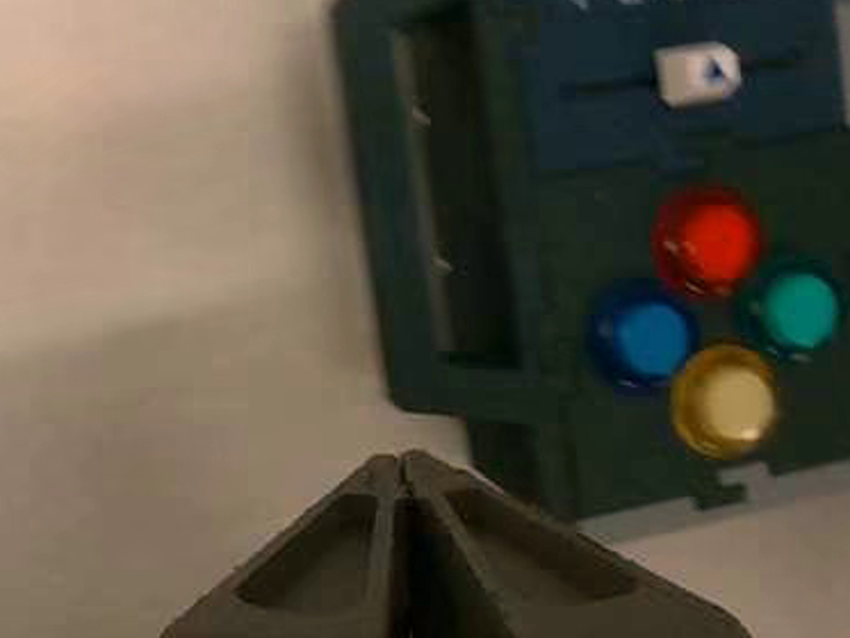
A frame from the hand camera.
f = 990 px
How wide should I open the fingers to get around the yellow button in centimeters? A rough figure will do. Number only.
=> 3
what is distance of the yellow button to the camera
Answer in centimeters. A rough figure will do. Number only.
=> 28
